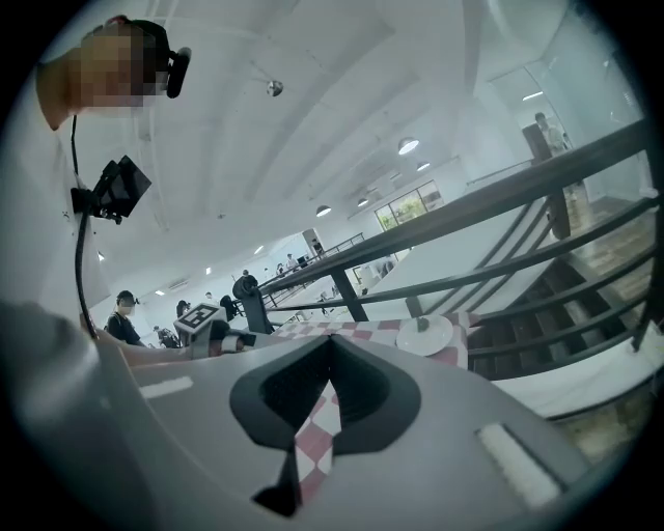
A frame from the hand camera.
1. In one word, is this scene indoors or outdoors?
Indoors
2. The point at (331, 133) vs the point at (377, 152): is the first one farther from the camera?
No.
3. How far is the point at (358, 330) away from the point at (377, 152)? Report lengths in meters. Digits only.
5.67
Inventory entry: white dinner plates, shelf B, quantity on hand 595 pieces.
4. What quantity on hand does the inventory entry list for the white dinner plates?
The entry lists 595 pieces on hand.
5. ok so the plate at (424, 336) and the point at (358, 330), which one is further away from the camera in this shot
point at (358, 330)
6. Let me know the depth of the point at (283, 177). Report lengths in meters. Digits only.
4.29
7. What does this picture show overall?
A fisheye view past a gripper shows a checkered cloth with a white plate on it, beside a dark railing and stairs in a bright white room with several people.
